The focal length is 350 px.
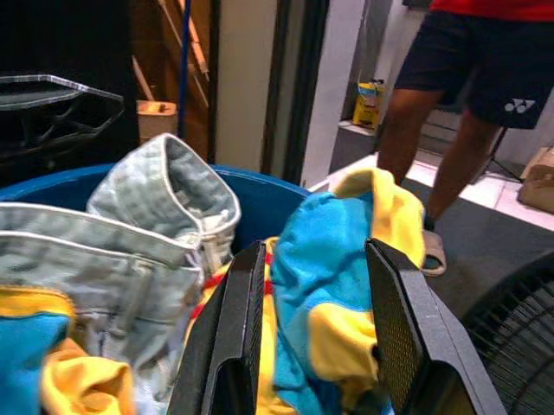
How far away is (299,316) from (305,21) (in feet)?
3.23

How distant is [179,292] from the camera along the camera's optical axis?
10.43 inches

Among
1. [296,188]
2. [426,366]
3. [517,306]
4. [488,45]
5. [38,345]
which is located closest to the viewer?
[426,366]

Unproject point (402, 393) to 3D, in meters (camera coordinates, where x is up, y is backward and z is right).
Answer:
(-0.041, -0.076, 0.027)

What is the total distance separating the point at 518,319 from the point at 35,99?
1.405 feet

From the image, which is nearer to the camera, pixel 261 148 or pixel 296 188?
pixel 296 188

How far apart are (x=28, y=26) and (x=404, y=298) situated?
35.6 centimetres

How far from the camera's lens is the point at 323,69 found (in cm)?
111.0

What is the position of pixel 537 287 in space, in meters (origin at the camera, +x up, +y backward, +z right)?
(-0.057, -0.238, 0.177)

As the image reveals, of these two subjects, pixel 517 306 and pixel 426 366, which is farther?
pixel 517 306

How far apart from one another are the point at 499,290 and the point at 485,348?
0.152 feet

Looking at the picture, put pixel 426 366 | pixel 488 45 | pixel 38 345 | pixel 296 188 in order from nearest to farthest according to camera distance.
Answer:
1. pixel 426 366
2. pixel 38 345
3. pixel 296 188
4. pixel 488 45

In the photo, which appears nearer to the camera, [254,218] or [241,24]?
[254,218]

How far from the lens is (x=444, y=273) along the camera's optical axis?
114.6 centimetres

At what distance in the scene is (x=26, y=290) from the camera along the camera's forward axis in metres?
0.20

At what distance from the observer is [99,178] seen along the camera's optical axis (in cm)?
32.0

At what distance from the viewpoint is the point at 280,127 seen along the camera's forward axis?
1.12 m

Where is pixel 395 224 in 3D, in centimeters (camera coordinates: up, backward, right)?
(-1.4, -24.3, 8.2)

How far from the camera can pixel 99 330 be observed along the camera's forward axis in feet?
0.77

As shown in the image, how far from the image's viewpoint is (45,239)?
21.7cm

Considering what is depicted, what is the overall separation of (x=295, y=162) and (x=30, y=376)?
1.06 m

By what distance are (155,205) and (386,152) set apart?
95.9cm

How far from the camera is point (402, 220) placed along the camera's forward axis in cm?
24.4
